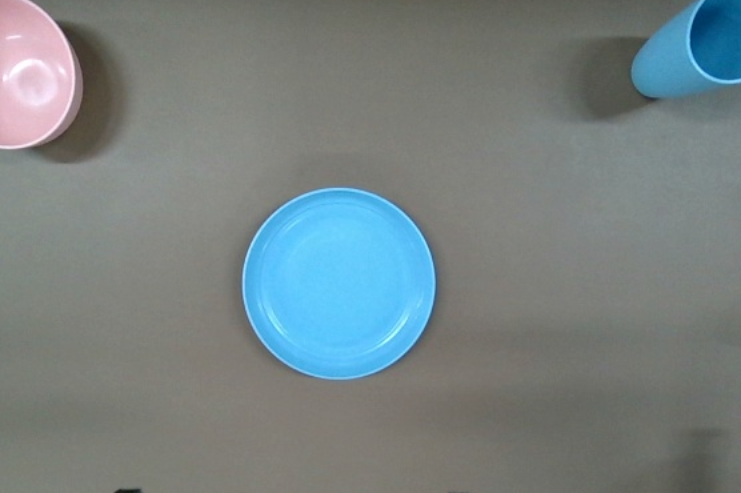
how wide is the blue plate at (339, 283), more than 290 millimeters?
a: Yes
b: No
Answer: b: No
